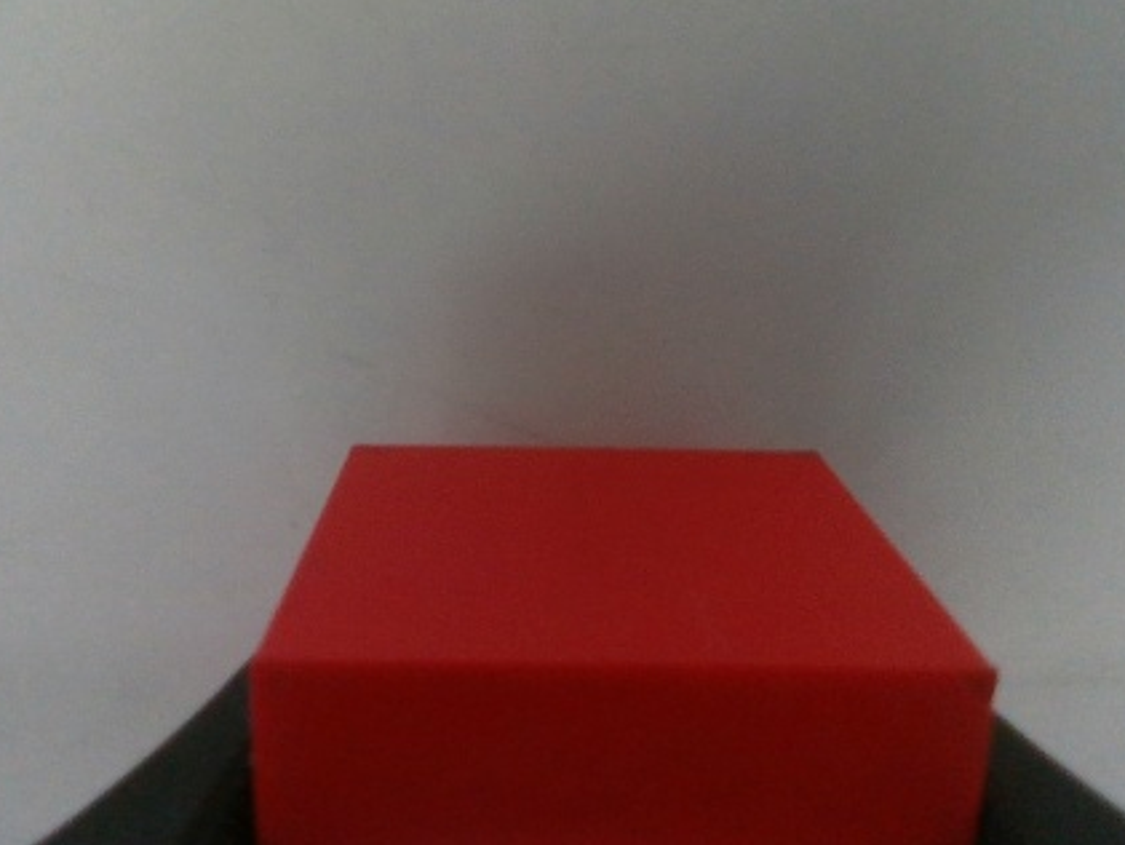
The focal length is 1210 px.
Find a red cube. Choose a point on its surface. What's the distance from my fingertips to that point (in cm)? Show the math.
Where the fingertips would meet: at (586, 731), depth ~ 11.9 cm
Red cube: at (621, 680), depth ~ 9.1 cm
Forward = object depth - fingertip depth = 9.1 - 11.9 = -2.8 cm
Right of the fingertips ~ 0.1 cm
Down from the fingertips ~ -1.1 cm
Straight-line distance = sqrt(forward**2 + right**2 + down**2) = sqrt((-2.8)**2 + 0.1**2 + (-1.1)**2) = 3.0 cm
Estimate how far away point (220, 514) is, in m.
0.15
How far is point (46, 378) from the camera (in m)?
0.15
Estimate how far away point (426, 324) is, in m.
0.15
